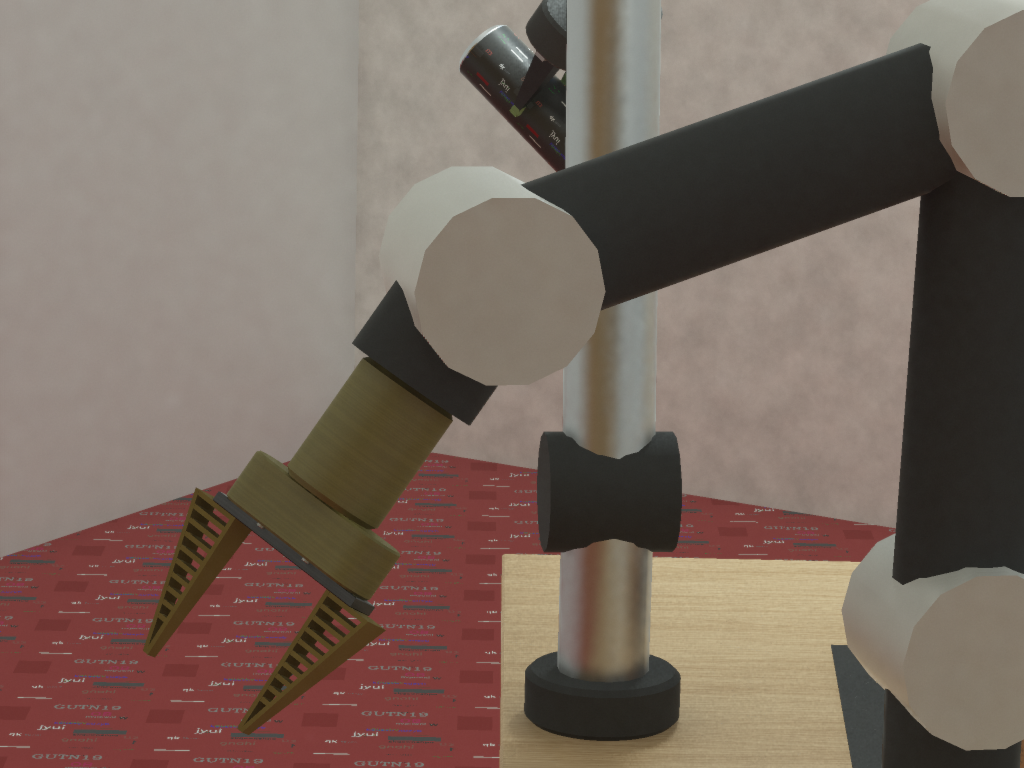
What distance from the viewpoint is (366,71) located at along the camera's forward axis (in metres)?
5.519

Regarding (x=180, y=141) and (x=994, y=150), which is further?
(x=180, y=141)

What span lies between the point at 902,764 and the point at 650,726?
17.13 inches

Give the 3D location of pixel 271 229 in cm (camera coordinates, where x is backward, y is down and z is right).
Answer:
(-536.6, -25.3, -39.4)

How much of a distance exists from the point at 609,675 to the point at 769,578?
0.418m

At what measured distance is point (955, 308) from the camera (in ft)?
5.575

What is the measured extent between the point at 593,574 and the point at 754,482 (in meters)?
3.121

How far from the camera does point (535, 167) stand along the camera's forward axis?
538.1 cm

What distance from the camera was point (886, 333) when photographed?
5.106m

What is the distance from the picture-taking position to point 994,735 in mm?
1727

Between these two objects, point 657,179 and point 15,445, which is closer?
point 657,179

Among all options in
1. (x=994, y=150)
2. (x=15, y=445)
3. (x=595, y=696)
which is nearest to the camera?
(x=994, y=150)

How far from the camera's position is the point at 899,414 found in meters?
5.118

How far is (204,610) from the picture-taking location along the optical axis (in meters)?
4.618

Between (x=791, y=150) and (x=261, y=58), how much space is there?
3.682 metres

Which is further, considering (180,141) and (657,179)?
(180,141)

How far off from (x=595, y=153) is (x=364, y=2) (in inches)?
134.09

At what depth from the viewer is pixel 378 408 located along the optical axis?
1657 millimetres

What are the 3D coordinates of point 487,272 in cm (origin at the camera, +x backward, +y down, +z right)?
(-162.9, -5.5, -1.2)

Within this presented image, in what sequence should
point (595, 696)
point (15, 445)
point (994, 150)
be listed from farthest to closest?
1. point (15, 445)
2. point (595, 696)
3. point (994, 150)

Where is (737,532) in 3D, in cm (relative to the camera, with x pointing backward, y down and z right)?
(-510.8, 23.2, 35.2)

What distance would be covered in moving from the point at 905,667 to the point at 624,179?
29.6 cm

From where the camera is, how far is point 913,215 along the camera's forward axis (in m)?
5.048
